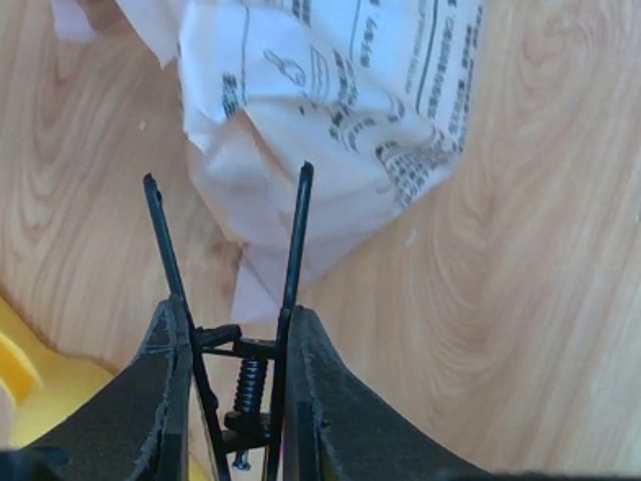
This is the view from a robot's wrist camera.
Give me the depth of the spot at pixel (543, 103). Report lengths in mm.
290 mm
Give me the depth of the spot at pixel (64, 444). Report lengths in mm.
77 mm
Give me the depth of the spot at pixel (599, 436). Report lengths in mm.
295 mm
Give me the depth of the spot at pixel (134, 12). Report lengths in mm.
246 mm
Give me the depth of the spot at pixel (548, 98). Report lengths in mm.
289 mm
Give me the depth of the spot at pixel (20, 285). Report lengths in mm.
336 mm
